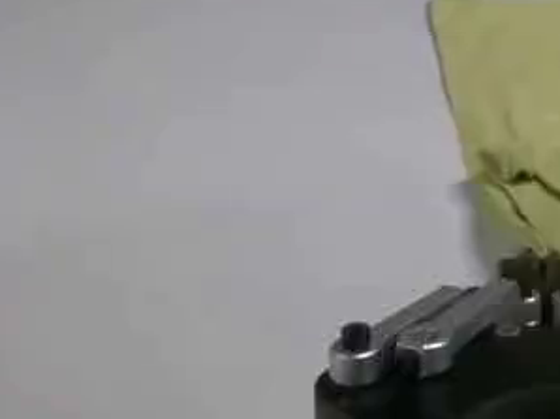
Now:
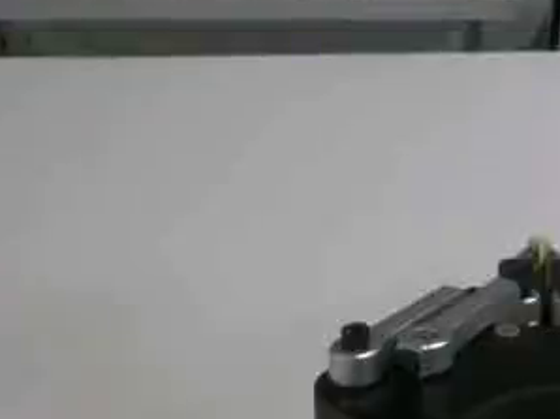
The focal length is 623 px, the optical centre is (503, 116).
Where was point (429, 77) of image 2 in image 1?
out of view
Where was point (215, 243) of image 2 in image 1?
[231, 97]
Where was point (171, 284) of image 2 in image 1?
[188, 123]
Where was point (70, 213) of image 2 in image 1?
[114, 63]
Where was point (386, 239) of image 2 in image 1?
[383, 108]
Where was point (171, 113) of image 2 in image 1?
out of view
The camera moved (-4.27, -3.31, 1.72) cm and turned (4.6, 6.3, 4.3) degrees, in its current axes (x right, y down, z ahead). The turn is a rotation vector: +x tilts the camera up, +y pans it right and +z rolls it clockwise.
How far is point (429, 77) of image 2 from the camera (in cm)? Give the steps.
Match in image 1: out of view, so can't triangulate
Depth ≈ 51.4 cm
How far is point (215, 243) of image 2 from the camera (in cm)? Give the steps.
Match in image 1: (231, 97)
Lens distortion: small
Corrected for the turn = (231, 97) rotated by (-4.6, -6.3, -4.3) degrees = (146, 172)
Disparity in y = 172 - 243 = -71 px
Pixels from centre = 172 - 116 = 56 px
Depth = (focal length * move down - pixels from centre * move ahead) / disparity = (623 * (-3.31) - 56 * 1.72) / (-71) = (-2062.13 - 96.32) / (-71) = -2158.45 / (-71) = 30.4 cm
